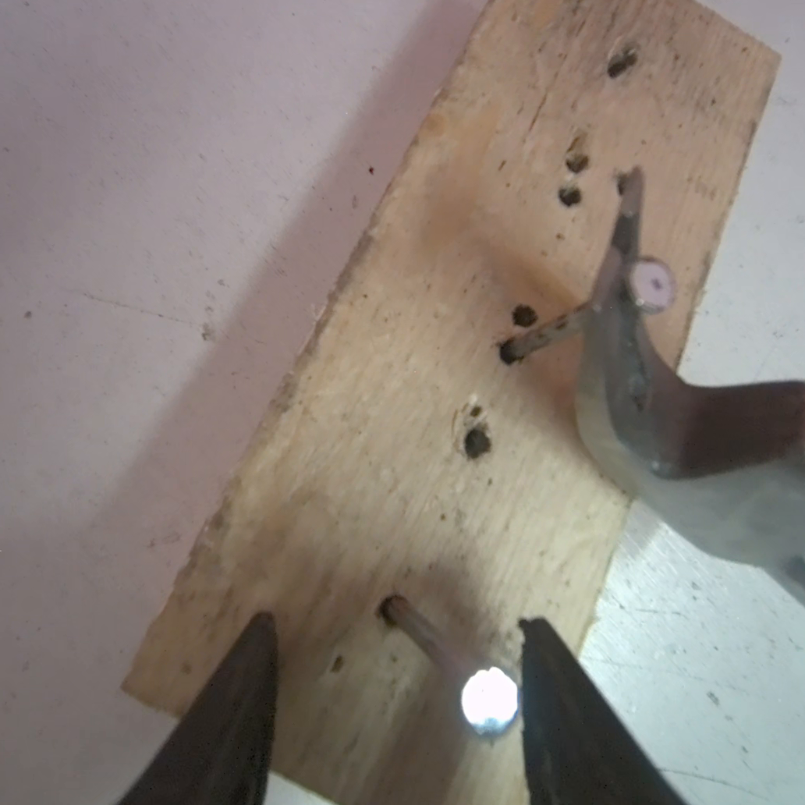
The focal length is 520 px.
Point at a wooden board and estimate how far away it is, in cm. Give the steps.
Position in the image: (373, 416)
Opposite edges: (301, 785), (717, 14)
Size in pixels = sqrt((717 - 301)^2 + (785 - 14)^2) = 876 px
Actual size: about 19.8 cm
Depth = focal length * actual size / size in pixels = 520 * 19.8 / 876 = 11.8 cm
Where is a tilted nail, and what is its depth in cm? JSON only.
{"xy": [551, 327], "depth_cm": 11.3}
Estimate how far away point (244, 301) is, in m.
0.15
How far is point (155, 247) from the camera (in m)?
0.15
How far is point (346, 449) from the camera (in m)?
0.11
